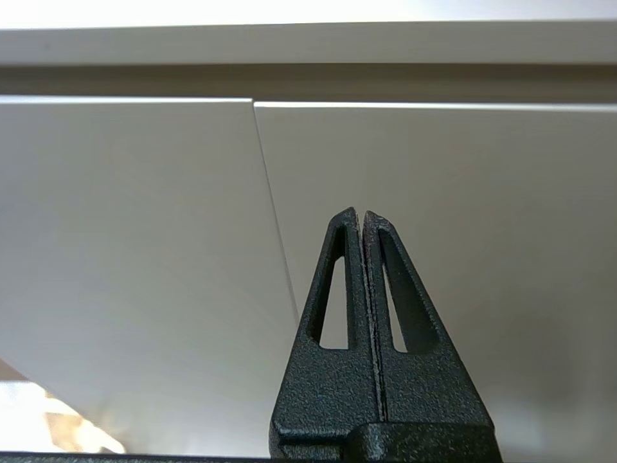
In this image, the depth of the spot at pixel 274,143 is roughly 0.297 metres.
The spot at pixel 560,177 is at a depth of 0.279 metres.
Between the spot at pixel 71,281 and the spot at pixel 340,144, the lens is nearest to the spot at pixel 340,144.
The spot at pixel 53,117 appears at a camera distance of 0.310 metres.
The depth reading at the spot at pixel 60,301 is 0.507 metres.
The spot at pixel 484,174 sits 0.286 metres from the camera.
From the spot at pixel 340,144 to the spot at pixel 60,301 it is 0.411 metres.
